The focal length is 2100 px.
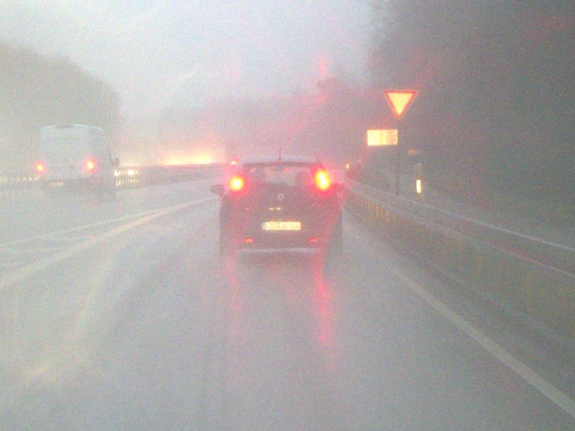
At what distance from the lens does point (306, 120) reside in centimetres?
4823

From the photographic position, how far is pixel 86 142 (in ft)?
239

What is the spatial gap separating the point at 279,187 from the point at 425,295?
21.6 metres

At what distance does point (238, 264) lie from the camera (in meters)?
27.0

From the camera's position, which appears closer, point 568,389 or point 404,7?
point 568,389

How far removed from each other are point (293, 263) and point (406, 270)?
838 inches

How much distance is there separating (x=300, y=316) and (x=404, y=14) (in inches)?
866

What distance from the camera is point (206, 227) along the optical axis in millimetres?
27079

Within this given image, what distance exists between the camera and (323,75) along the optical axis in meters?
48.2

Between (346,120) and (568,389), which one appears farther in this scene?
(346,120)

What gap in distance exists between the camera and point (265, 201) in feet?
89.1

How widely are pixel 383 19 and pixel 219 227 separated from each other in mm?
21601

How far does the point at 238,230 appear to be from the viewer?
27.0 meters

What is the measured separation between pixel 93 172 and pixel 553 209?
85.9ft

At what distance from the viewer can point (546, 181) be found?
47.8m

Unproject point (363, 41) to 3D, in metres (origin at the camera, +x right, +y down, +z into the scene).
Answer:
(1.75, -3.96, 48.13)

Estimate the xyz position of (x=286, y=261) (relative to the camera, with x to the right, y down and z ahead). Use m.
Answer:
(-0.01, 0.59, 27.09)

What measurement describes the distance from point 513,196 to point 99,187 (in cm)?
2722

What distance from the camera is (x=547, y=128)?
47957 mm

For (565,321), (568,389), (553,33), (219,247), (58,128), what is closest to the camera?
(568,389)

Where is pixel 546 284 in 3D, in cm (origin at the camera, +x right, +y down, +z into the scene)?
(238, 63, 1927)

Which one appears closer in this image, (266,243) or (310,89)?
(266,243)

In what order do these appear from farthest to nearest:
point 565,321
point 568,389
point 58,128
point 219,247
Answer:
point 58,128
point 219,247
point 565,321
point 568,389
